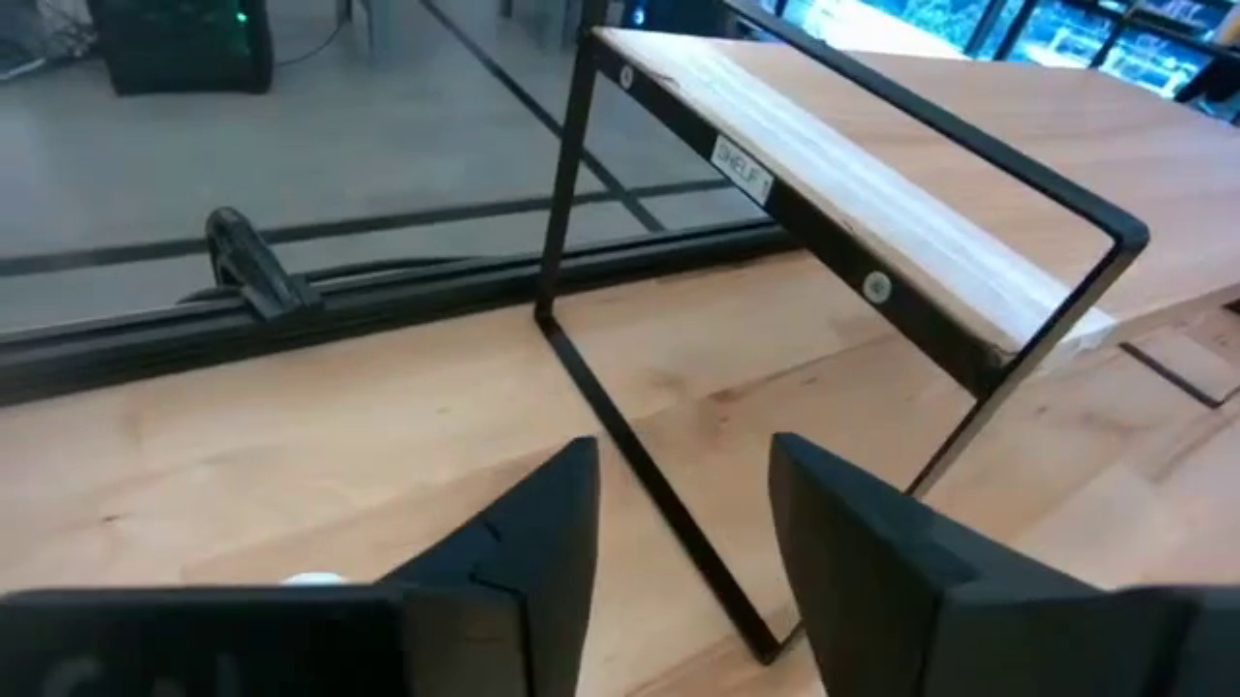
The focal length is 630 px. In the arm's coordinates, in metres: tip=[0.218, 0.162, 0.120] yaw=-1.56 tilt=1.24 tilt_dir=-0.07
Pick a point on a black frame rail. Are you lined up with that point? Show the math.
Black frame rail: pixel (989, 374)
Where the gripper would land if lowered vertically: below the picture
Offset right in the picture ~ 0.068 m
Offset up in the picture ~ 0.030 m
Picture right, in the arm's axes = (cos(yaw), sin(yaw)) = (cos(-1.56), sin(-1.56)) = (0.011, -1.000)
Picture up, in the arm's axes = (-sin(yaw), cos(yaw)) = (1.000, 0.011)
Move = offset right * picture right + offset up * picture up = 0.068 * (0.011, -1.000) + 0.030 * (1.000, 0.011) = (0.031, -0.068) m
Target = tip + move = (0.218, 0.162) + (0.031, -0.068) = (0.249, 0.094) m
Distance to move = sqrt(0.031**2 + (-0.068)**2) = 0.075 m
Lined up (within 0.02 m)? 0.075 >= 0.02, so no
